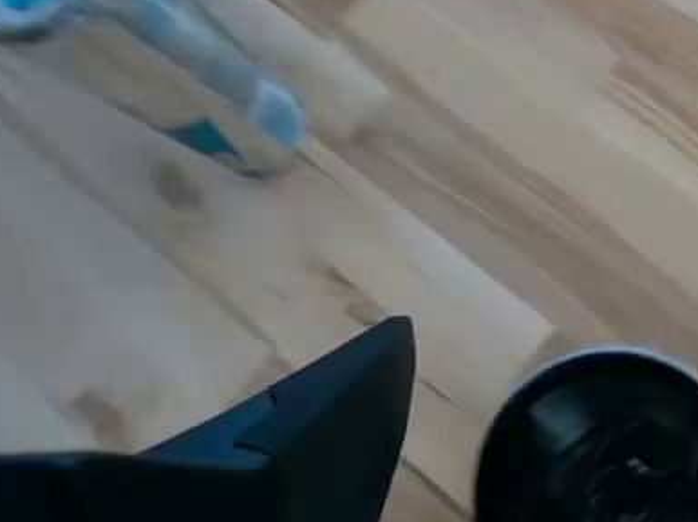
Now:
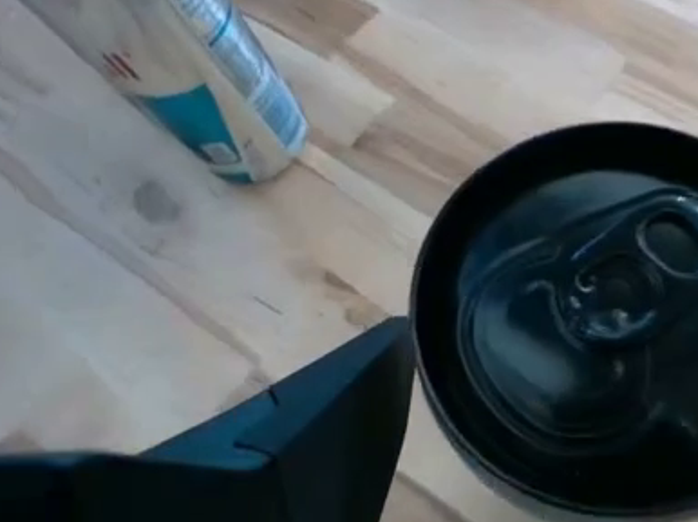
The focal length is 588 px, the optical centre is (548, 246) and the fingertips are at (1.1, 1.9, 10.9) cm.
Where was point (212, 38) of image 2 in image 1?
[208, 74]
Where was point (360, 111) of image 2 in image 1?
[356, 100]
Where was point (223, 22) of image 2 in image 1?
[217, 49]
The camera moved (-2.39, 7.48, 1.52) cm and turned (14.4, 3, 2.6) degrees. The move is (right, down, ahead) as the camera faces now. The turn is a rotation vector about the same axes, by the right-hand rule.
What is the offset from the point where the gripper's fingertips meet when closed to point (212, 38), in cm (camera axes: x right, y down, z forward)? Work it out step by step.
Same point in image 1: (208, 74)
Lens distortion: small
With the camera's turn undone = (208, 74) rotated by (-14.4, -3, -2.6) degrees = (175, 239)
Disparity in y = 239 - 38 = 201 px
Pixels from centre = 239 - 246 = -7 px
Depth = (focal length * move down - pixels from centre * move ahead) / disparity = (588 * 7.48 - (-7) * 1.52) / 201 = (4398.24 - (-10.64)) / 201 = 4408.88 / 201 = 21.9 cm
Right of the camera ~ -12.7 cm
Down from the camera ~ -7.8 cm
From the fingertips = (right, down, depth) - fingertips = (-12.7, -7.8, 21.9) - (1.1, 1.9, 10.9) = (-13.8, -9.7, 11.0) cm
Would the fingertips close on that exact spot? no
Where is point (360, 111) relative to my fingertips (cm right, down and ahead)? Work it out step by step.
Same point in image 1: (356, 100)
Lens distortion: small
With the camera's turn undone = (356, 100) rotated by (-14.4, -3, -2.6) degrees = (324, 259)
Disparity in y = 259 - 111 = 148 px
Pixels from centre = 259 - 246 = 13 px
Depth = (focal length * move down - pixels from centre * move ahead) / disparity = (588 * 7.48 - 13 * 1.52) / 148 = (4398.24 - 19.76) / 148 = 4378.48 / 148 = 29.6 cm
Right of the camera = (x - centre x) * depth / focal length = (360 - 548) * 29.6 / 588 = -9.5 cm
Down from the camera = (y - centre y) * depth / focal length = (111 - 246) * 29.6 / 588 = -6.8 cm
From the fingertips = (right, down, depth) - fingertips = (-9.5, -6.8, 29.6) - (1.1, 1.9, 10.9) = (-10.6, -8.7, 18.7) cm
Would the fingertips close on that exact spot? no
